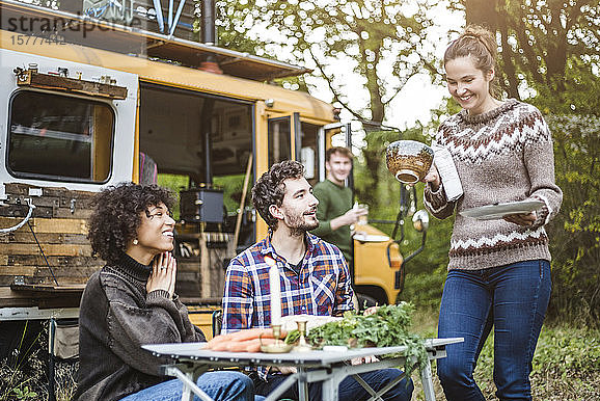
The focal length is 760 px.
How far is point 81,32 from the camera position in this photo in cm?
563

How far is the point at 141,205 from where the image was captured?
130 inches

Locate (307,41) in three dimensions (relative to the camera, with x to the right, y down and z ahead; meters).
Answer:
(0.09, -1.94, 9.27)

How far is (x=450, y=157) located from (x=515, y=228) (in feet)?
1.27

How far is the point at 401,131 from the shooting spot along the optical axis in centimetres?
781

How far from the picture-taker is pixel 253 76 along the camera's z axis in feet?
23.8

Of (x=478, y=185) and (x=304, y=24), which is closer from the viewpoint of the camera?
(x=478, y=185)

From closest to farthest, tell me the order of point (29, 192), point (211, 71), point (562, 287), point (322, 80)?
point (29, 192) → point (211, 71) → point (562, 287) → point (322, 80)

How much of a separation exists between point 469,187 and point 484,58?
0.51 m

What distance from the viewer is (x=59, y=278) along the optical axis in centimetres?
499

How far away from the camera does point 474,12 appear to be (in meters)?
6.86

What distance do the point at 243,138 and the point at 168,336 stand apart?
484cm

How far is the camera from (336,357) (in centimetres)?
202

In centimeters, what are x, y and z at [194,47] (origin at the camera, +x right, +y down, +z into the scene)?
(-86, -125, 623)

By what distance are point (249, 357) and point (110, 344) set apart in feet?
3.21

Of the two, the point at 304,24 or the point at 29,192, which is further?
the point at 304,24

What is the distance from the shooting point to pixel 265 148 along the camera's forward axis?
6543 mm

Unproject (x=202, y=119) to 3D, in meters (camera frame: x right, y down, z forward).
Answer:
(-1.00, -0.83, 7.84)

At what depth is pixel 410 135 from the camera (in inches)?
316

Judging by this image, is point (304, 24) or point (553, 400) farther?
point (304, 24)

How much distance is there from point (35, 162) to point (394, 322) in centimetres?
335

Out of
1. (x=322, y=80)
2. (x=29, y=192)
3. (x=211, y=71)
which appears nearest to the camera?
(x=29, y=192)

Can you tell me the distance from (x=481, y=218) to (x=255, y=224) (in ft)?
12.8
